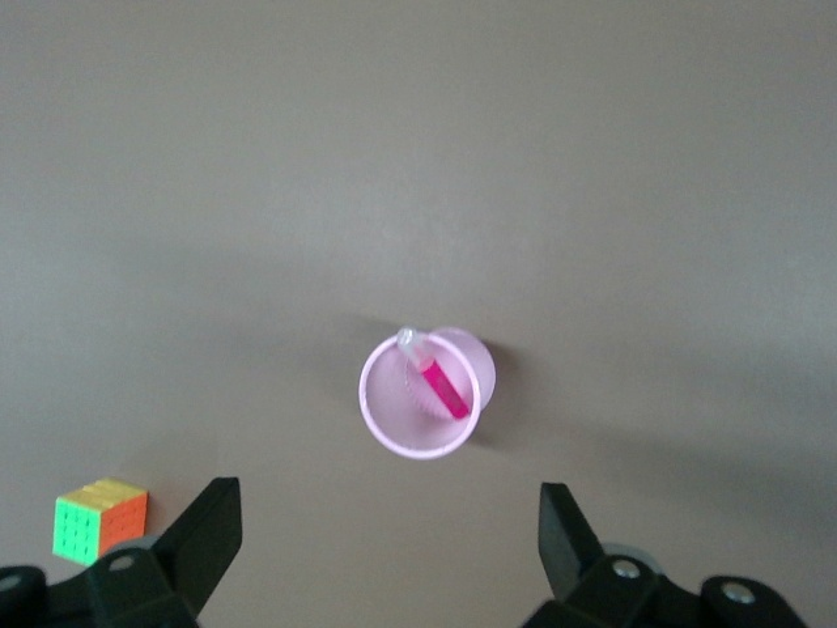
TCP correction for the pink marker located at (411, 340): Right: 0.002 m; up: 0.032 m.
the pink marker located at (411, 340) distance to camera: 0.344 m.
the pink cup located at (406, 415) distance from fingertips: 0.260 m.
